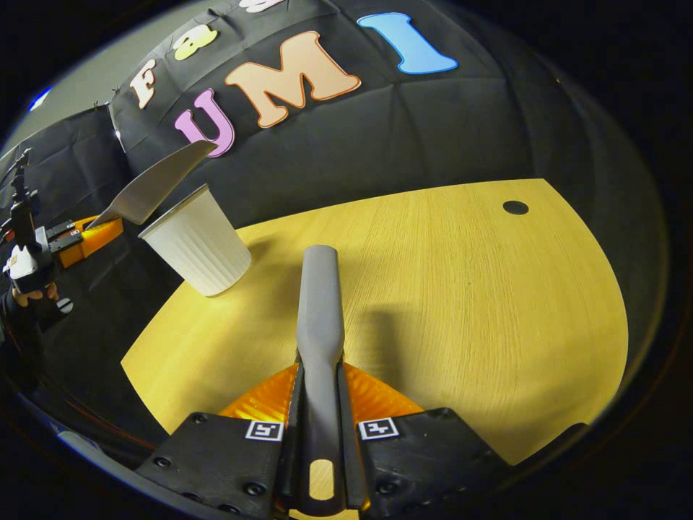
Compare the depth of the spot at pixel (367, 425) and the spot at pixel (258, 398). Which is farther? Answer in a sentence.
Of the spot at pixel (367, 425) and the spot at pixel (258, 398), the more remote from the camera is the spot at pixel (258, 398).
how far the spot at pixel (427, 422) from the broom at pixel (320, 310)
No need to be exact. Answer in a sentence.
The direct distance between the spot at pixel (427, 422) and the broom at pixel (320, 310) works out to 0.10 m.
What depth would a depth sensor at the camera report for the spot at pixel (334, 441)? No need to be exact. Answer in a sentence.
The z-distance from the camera to the spot at pixel (334, 441) is 0.07 m.
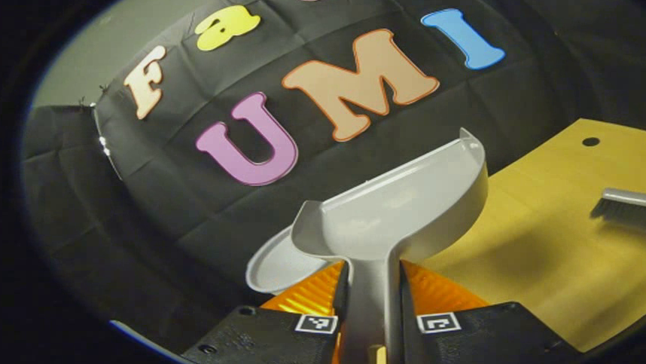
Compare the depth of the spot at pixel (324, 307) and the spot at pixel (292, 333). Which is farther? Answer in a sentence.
Of the spot at pixel (324, 307) and the spot at pixel (292, 333), the more remote from the camera is the spot at pixel (324, 307).
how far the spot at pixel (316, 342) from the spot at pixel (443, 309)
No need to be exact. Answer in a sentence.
The direct distance between the spot at pixel (316, 342) and the spot at pixel (443, 309) works out to 0.05 m.
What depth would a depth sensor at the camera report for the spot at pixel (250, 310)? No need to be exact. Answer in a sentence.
The z-distance from the camera to the spot at pixel (250, 310) is 0.08 m.
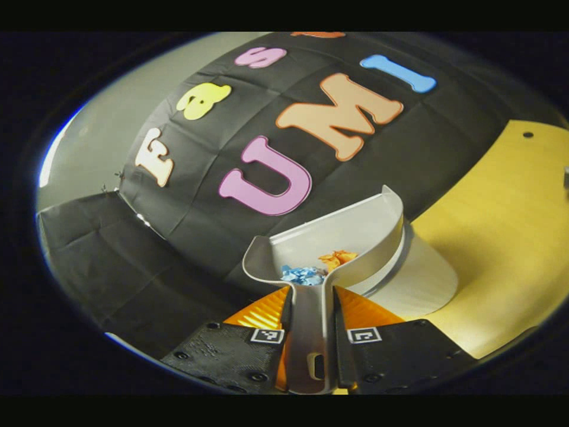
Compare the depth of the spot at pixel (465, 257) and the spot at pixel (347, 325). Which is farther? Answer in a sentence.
Of the spot at pixel (465, 257) and the spot at pixel (347, 325), the more remote from the camera is the spot at pixel (465, 257).
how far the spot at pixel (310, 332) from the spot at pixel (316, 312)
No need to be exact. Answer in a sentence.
The direct distance between the spot at pixel (310, 332) and the spot at pixel (316, 312) works out to 0.02 m.
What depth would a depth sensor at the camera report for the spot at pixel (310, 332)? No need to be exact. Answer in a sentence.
The z-distance from the camera to the spot at pixel (310, 332) is 0.09 m.
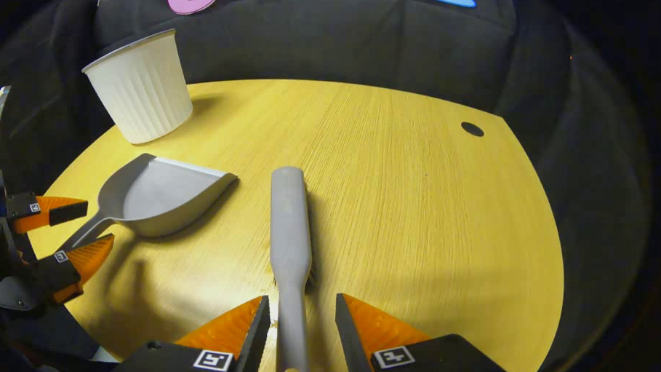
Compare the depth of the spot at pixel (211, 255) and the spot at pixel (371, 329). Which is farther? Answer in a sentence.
Of the spot at pixel (211, 255) and the spot at pixel (371, 329), the more remote from the camera is the spot at pixel (211, 255).
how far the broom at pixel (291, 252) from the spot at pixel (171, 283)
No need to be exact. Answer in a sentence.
The direct distance between the broom at pixel (291, 252) and the spot at pixel (171, 283) works out to 0.13 m.
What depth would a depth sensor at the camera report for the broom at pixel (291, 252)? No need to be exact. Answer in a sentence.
The z-distance from the camera to the broom at pixel (291, 252) is 0.16 m.
